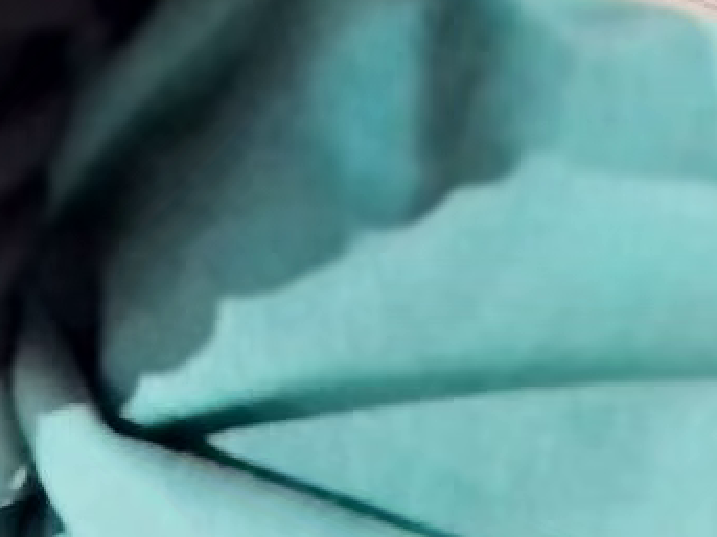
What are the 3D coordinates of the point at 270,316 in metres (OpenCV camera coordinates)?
(-0.010, 0.005, 0.073)

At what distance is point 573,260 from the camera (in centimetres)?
7.8

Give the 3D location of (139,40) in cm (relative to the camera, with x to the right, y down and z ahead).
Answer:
(-2.4, -2.4, 7.3)

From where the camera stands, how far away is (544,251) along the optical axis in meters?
0.078

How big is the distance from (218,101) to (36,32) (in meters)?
0.022

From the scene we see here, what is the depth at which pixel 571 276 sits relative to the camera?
7.8 centimetres

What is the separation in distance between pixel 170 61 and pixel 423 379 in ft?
0.146

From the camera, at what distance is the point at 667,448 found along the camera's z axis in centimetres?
7.4

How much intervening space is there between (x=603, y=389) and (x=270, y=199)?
0.139 feet

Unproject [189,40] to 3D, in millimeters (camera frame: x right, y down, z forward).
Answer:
(-18, -24, 74)

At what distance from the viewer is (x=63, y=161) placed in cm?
7.4

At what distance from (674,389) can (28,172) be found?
7.2cm

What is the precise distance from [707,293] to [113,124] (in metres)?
0.067

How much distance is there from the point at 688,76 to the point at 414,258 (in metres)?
0.039

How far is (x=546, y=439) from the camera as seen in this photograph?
75 mm

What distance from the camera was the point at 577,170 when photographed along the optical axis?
0.082 metres

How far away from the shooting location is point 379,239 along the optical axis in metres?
0.078

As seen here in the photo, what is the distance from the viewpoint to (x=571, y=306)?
77 mm
